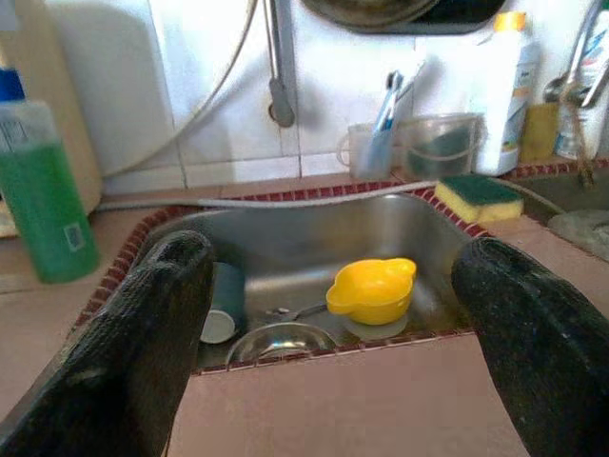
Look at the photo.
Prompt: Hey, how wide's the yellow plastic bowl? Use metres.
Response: 0.11 m

